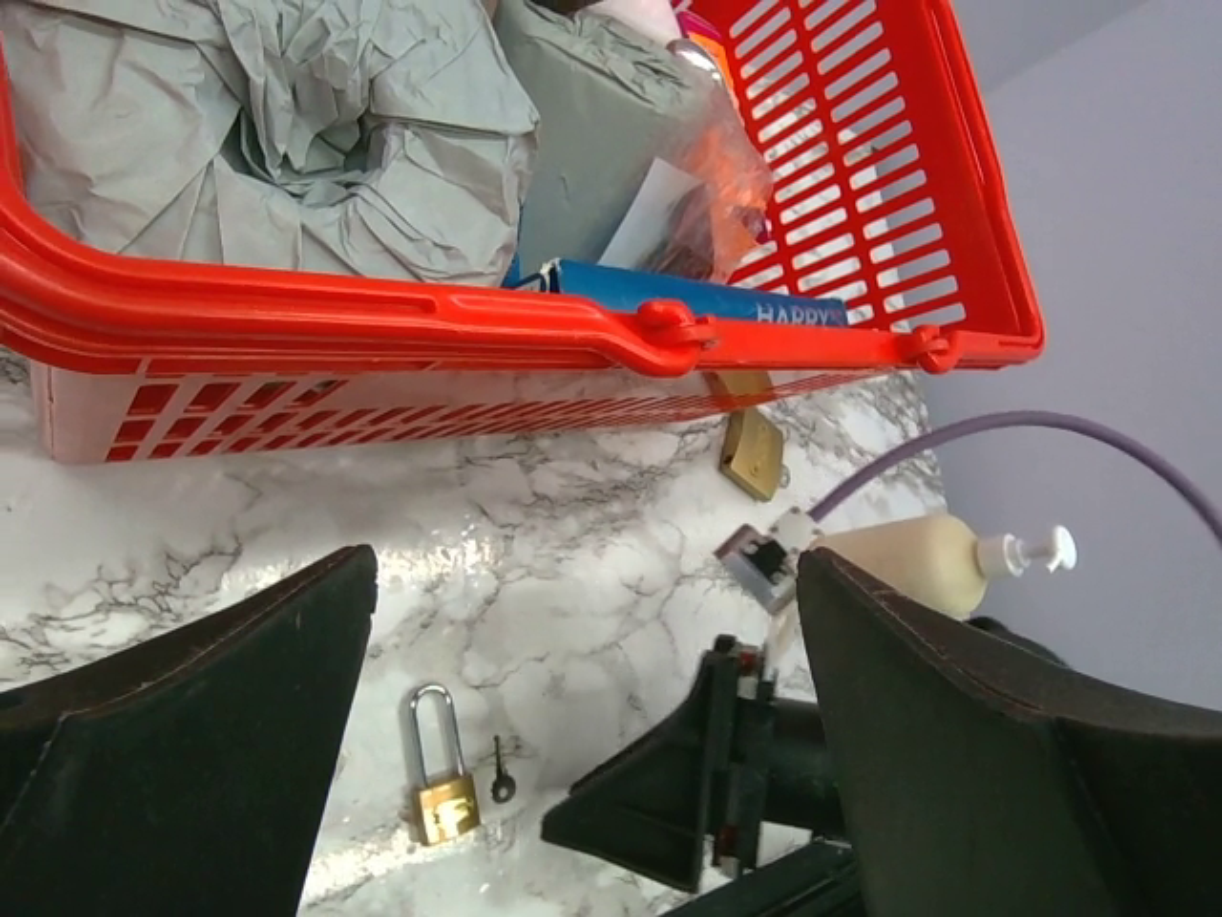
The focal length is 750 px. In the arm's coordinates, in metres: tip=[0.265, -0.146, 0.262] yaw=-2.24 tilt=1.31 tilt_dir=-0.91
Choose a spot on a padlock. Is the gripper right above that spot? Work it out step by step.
Padlock: at (443, 786)
Spot straight below the gripper: (229, 657)
Error right in the picture: about 0.104 m
Error up in the picture: about -0.056 m
Picture right, in the arm's axes = (cos(yaw), sin(yaw)) = (cos(-2.24), sin(-2.24)) = (-0.620, -0.784)
Picture up, in the arm's axes = (-sin(yaw), cos(yaw)) = (0.784, -0.620)
Move = error right * picture right + error up * picture up = 0.104 * (-0.620, -0.784) + (-0.056) * (0.784, -0.620) = (-0.108, -0.047) m
Goal = tip + move = (0.265, -0.146) + (-0.108, -0.047) = (0.157, -0.193) m
Length of the move = sqrt((-0.108)^2 + (-0.047)^2) = 0.118 m
Lined up (within 0.02 m)? 0.118 >= 0.02, so no
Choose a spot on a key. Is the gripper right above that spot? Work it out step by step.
Key: at (501, 770)
Spot straight below the gripper: (229, 657)
Error right in the picture: about 0.142 m
Error up in the picture: about -0.051 m
Picture right, in the arm's axes = (cos(yaw), sin(yaw)) = (cos(-2.24), sin(-2.24)) = (-0.620, -0.784)
Picture up, in the arm's axes = (-sin(yaw), cos(yaw)) = (0.784, -0.620)
Move = error right * picture right + error up * picture up = 0.142 * (-0.620, -0.784) + (-0.051) * (0.784, -0.620) = (-0.128, -0.080) m
Goal = tip + move = (0.265, -0.146) + (-0.128, -0.080) = (0.137, -0.226) m
Length of the move = sqrt((-0.128)^2 + (-0.080)^2) = 0.151 m
Lined up (within 0.02 m)? 0.151 >= 0.02, so no
